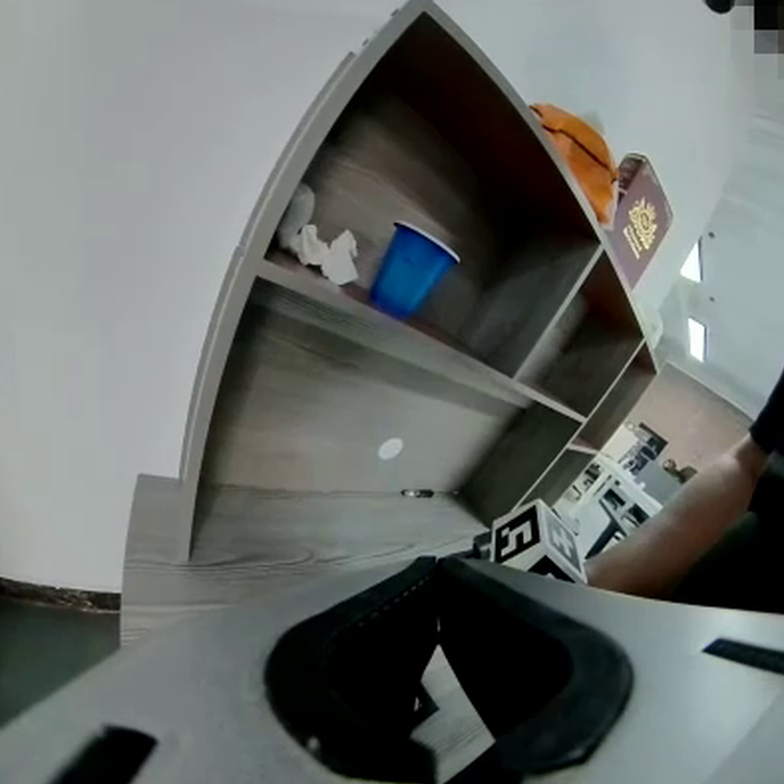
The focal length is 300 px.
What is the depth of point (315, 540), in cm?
40.7
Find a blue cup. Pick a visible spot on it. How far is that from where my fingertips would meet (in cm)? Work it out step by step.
Where the fingertips would meet: at (454, 547), depth ≈ 11.0 cm
Blue cup: at (414, 271), depth ≈ 26.3 cm
Forward = object depth - fingertip depth = 26.3 - 11.0 = 15.3 cm
Right of the fingertips ≈ -2.6 cm
Down from the fingertips ≈ -18.1 cm
Distance = √(forward² + right² + down²) = √(15.3² + (-2.6)² + (-18.1)²) = 23.8 cm
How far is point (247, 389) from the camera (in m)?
0.333
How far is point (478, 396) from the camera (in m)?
0.570
